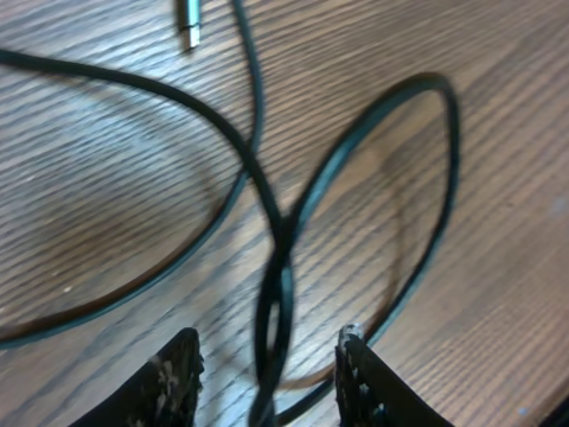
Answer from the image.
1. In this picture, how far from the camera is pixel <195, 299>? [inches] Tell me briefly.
The estimated depth of pixel <195, 299> from the camera is 6.1 inches.
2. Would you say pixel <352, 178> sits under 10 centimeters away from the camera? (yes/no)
No
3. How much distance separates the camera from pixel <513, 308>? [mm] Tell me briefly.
Pixel <513, 308> has a depth from the camera of 219 millimeters.
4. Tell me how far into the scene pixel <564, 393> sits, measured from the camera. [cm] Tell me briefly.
The camera is separated from pixel <564, 393> by 23.8 centimeters.
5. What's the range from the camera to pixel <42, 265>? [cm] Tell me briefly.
From where the picture was taken, pixel <42, 265> is about 13.4 centimeters away.
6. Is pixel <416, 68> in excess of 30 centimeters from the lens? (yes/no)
No
